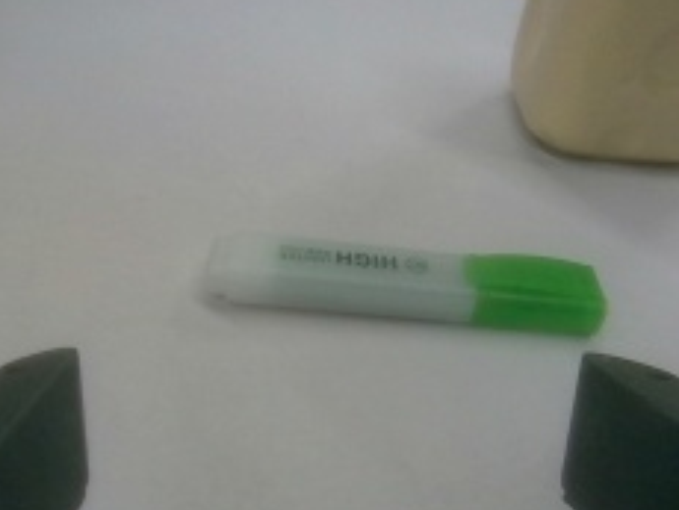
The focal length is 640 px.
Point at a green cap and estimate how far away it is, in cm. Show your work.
Location: (538, 296)
Edges: (474, 288), (603, 300)
Span in pixels = √((603 - 474)² + (300 - 288)²) = 130 px
Actual span ≈ 3.9 cm
Depth = focal length × actual span / span in pixels = 640 × 3.9 / 130 = 19.2 cm
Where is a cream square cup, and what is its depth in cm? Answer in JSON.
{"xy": [656, 63], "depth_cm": 23.2}
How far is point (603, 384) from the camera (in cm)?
8.9
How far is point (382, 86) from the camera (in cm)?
31.2
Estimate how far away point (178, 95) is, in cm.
30.0
